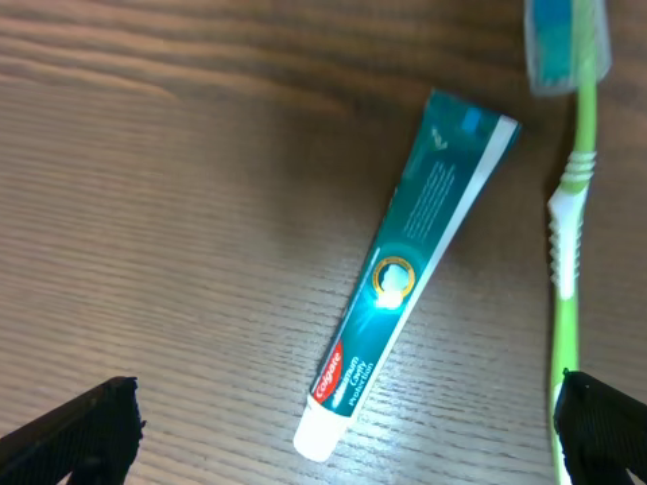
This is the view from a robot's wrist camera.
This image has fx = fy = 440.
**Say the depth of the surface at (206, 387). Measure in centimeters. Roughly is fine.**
Approx. 19 centimeters

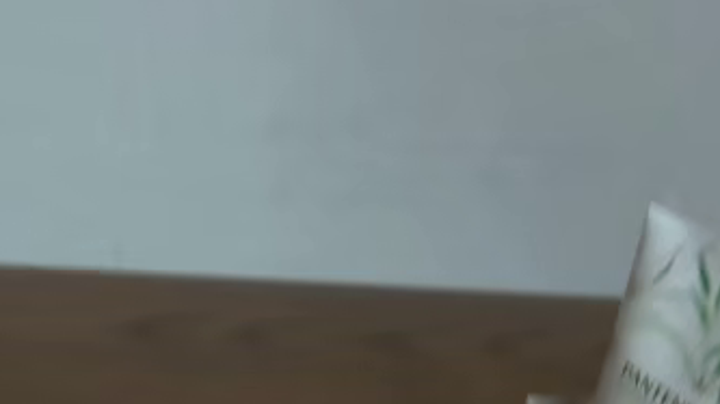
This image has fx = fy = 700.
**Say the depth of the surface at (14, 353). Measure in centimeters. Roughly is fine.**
Approx. 47 centimeters

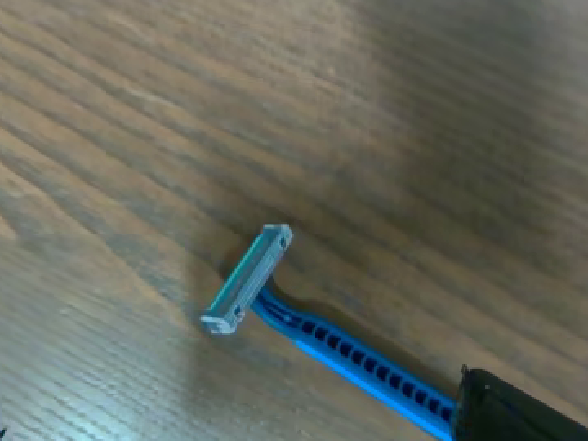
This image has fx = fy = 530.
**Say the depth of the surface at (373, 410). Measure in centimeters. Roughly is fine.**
Approx. 18 centimeters

